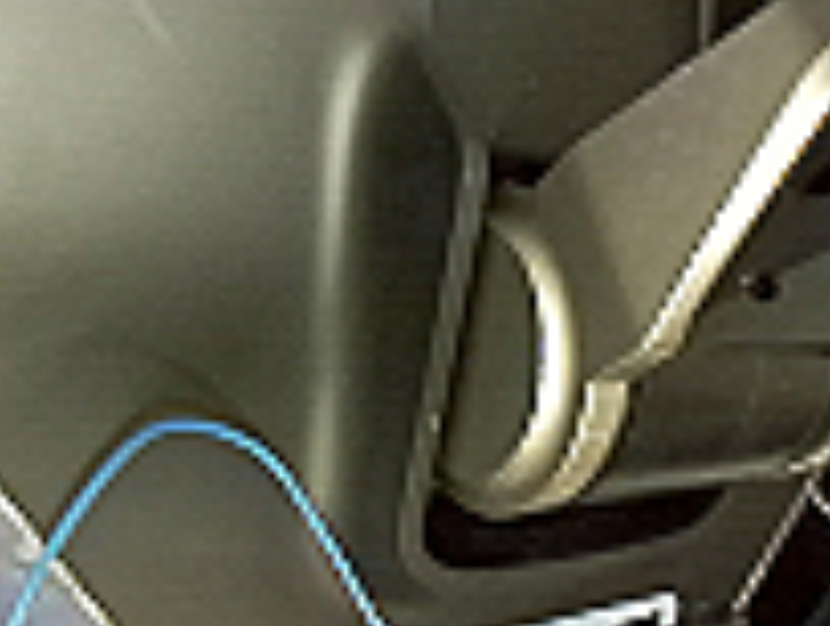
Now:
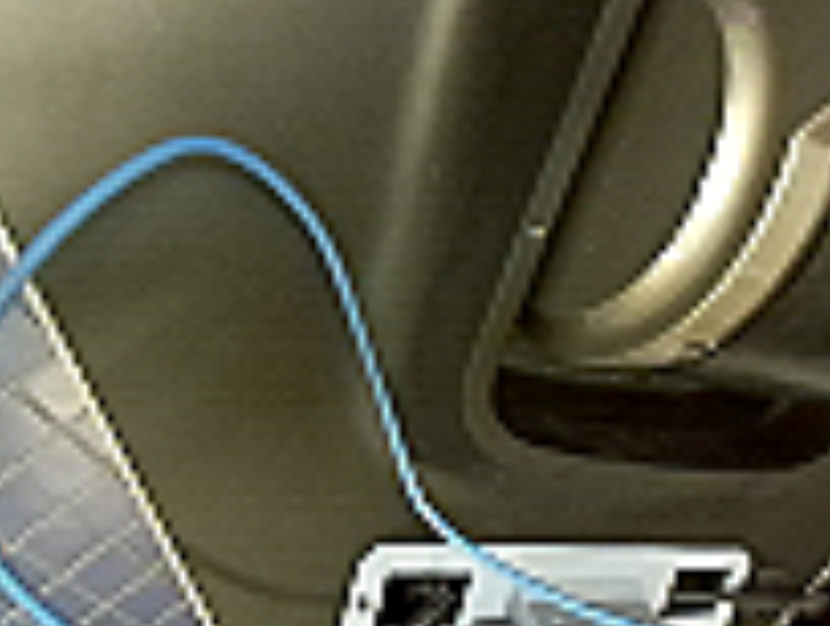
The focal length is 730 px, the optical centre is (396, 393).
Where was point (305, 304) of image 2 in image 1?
[262, 505]
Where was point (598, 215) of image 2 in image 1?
[474, 405]
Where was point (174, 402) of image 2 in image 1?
[171, 604]
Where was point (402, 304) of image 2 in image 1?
[339, 484]
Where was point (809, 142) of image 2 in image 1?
[603, 363]
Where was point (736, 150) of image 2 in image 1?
[556, 370]
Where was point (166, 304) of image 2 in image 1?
[153, 534]
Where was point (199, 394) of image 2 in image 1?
[190, 593]
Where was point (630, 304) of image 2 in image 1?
[508, 477]
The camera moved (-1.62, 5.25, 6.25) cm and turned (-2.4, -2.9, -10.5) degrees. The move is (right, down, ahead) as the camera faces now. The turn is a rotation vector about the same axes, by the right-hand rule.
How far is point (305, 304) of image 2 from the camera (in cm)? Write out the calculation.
Same point in image 1: (262, 505)
Lens distortion: small
With the camera's turn undone = (262, 505) rotated by (2.4, 2.9, 10.5) degrees = (285, 451)
Parallax in y = 451 - 304 = 147 px
Pixels from centre = 451 - 393 = 58 px
Depth = (focal length × move down - pixels from centre × move ahead) / parallax = (730 × 5.25 - 58 × 6.25) / 147 = (3832.5 - 362.5) / 147 = 3470 / 147 = 23.6 cm
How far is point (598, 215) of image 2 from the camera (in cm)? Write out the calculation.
Same point in image 1: (474, 405)
Lens distortion: small
With the camera's turn undone = (474, 405) rotated by (2.4, 2.9, 10.5) degrees = (511, 392)
Parallax in y = 392 - 215 = 177 px
Pixels from centre = 392 - 393 = -1 px
Depth = (focal length × move down - pixels from centre × move ahead) / parallax = (730 × 5.25 - (-1) × 6.25) / 177 = (3832.5 - (-6.25)) / 177 = 3838.75 / 177 = 21.7 cm
